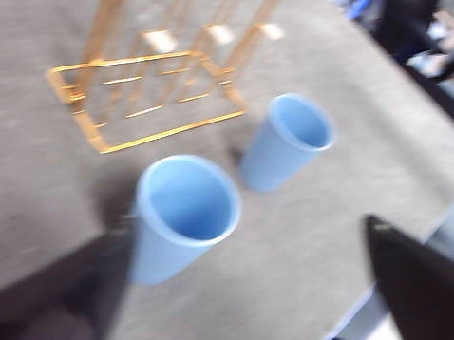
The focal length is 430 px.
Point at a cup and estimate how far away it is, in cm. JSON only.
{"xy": [185, 208], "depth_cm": 40.4}
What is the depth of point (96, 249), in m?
0.107
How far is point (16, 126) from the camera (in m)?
0.431
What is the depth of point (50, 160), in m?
0.425
